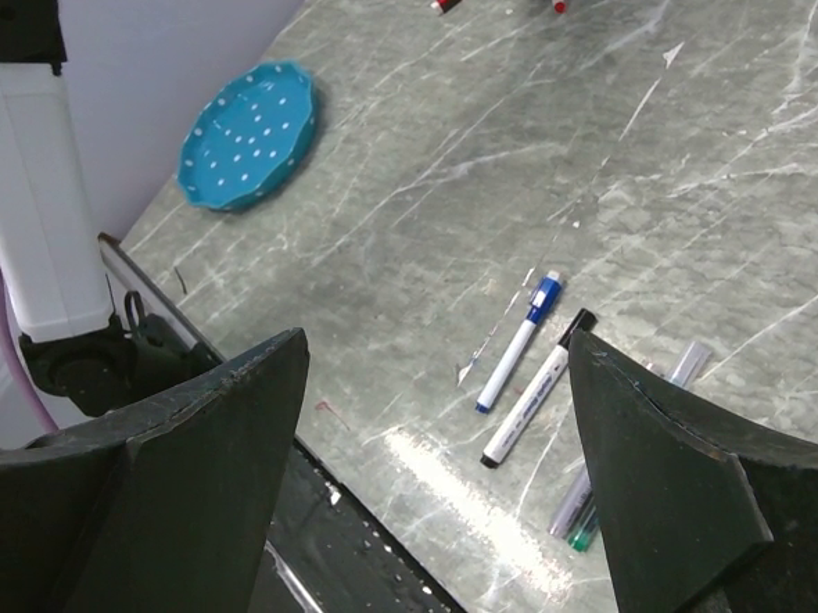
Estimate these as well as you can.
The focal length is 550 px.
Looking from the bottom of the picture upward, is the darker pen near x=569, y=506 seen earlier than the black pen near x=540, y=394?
yes
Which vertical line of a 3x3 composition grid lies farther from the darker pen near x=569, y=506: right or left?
left
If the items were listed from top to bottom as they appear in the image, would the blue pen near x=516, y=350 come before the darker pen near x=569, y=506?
yes
